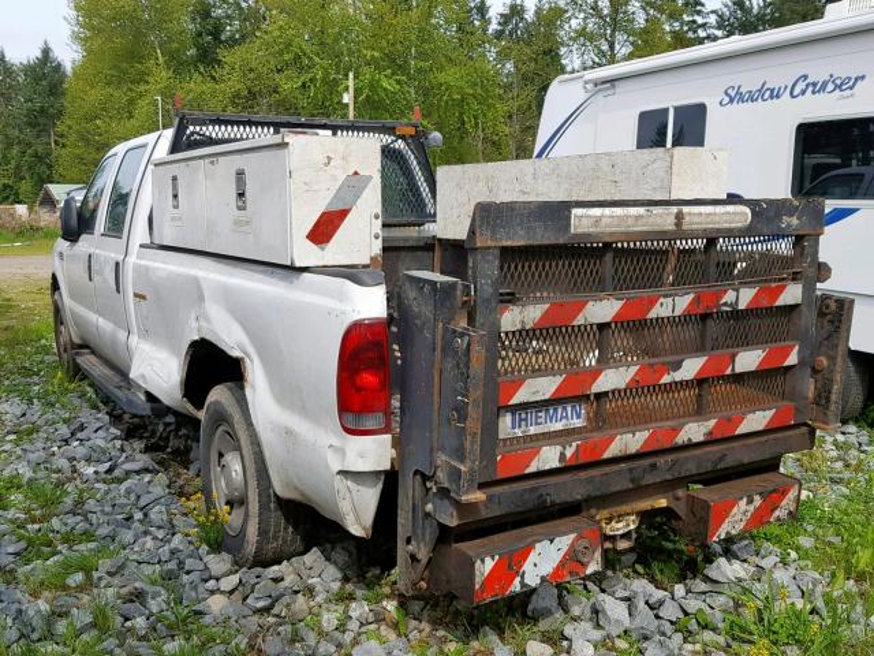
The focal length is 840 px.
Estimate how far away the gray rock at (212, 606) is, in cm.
359.6
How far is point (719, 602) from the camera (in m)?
3.574
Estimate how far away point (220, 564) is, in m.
3.877
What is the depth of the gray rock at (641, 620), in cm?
340.6
